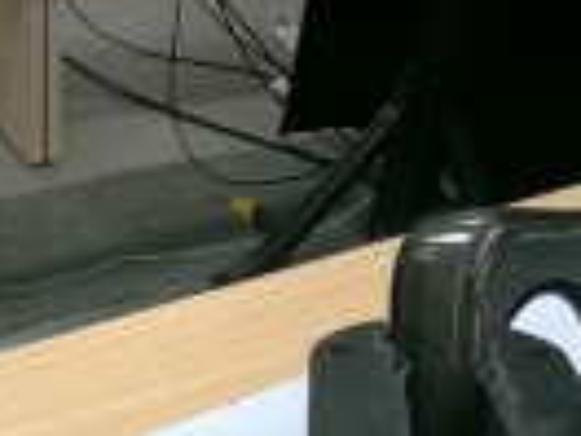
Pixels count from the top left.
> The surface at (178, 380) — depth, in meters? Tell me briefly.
The depth of the surface at (178, 380) is 0.473 m.
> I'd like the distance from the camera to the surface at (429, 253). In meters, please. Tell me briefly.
In this image, the depth of the surface at (429, 253) is roughly 0.114 m.
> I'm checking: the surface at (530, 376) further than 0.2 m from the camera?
nope
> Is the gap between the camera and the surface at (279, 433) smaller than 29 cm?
nope
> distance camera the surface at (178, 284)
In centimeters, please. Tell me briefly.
The distance between the lens and the surface at (178, 284) is 159.3 cm.
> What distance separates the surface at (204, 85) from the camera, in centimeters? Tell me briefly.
The z-distance from the camera to the surface at (204, 85) is 218.3 cm.
